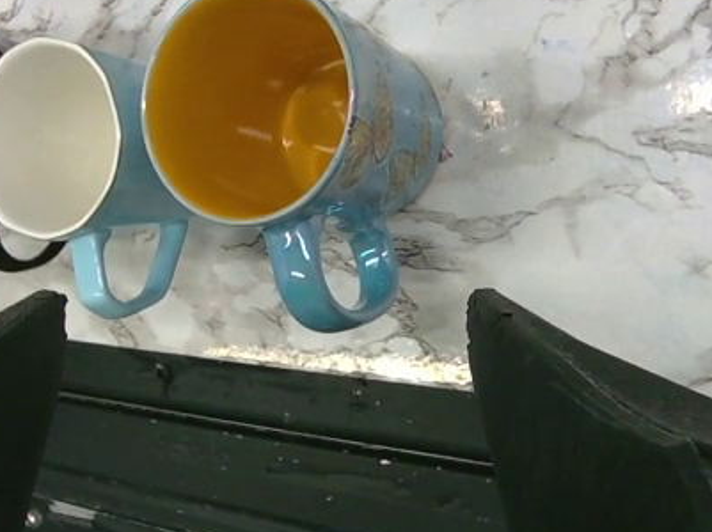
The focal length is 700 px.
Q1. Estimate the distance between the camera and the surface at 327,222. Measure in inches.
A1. Depth: 13.6 in.

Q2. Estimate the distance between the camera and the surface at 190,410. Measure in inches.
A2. Depth: 15.3 in.

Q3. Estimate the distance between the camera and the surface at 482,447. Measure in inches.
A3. Depth: 13.1 in.

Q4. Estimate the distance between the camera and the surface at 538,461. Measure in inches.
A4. Depth: 4.4 in.

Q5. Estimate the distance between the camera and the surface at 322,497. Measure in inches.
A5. Depth: 14.2 in.

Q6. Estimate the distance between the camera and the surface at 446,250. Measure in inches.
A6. Depth: 12.9 in.

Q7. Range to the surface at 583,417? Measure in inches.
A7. About 3.7 in.

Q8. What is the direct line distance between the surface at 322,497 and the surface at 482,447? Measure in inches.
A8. That's roughly 3.4 in.

